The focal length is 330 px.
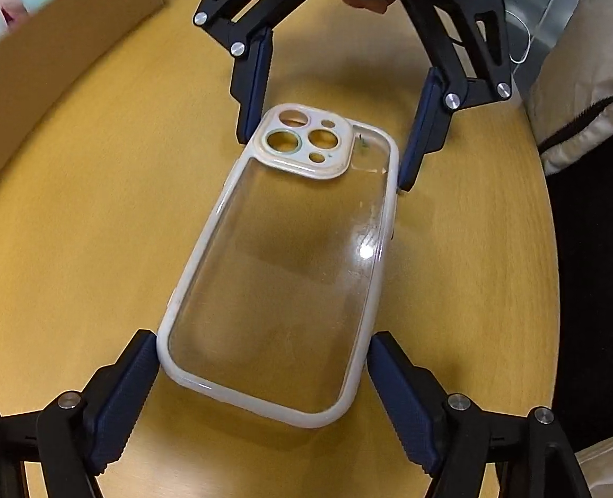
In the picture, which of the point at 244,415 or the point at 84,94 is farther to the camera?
the point at 84,94

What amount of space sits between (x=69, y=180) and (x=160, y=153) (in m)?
0.060

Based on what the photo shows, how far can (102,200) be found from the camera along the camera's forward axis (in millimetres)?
150

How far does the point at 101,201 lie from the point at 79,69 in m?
0.132

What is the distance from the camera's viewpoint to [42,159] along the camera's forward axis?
0.156 m

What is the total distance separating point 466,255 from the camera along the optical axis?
0.533ft

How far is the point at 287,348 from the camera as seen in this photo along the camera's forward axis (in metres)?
0.126

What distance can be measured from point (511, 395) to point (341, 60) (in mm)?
249

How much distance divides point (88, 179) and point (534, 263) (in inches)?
10.76

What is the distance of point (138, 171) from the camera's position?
160mm

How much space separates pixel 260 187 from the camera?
15.1cm

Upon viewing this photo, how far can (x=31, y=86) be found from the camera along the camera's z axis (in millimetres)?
136

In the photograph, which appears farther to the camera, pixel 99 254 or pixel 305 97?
pixel 305 97

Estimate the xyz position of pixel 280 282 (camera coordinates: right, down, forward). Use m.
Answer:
(-0.011, 0.014, 0.136)

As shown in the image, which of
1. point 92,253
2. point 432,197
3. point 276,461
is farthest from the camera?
point 432,197

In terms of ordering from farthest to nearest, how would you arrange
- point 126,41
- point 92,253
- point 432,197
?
point 126,41 > point 432,197 > point 92,253

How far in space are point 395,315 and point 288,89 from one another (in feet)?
0.509

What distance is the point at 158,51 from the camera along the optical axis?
0.209 metres

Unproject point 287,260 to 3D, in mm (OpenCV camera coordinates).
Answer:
(-8, 5, 140)

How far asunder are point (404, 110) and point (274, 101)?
88mm

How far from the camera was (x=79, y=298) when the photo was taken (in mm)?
128

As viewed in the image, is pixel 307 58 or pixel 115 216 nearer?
pixel 115 216

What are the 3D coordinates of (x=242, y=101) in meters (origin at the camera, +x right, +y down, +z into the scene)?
(-0.031, -0.076, 0.153)
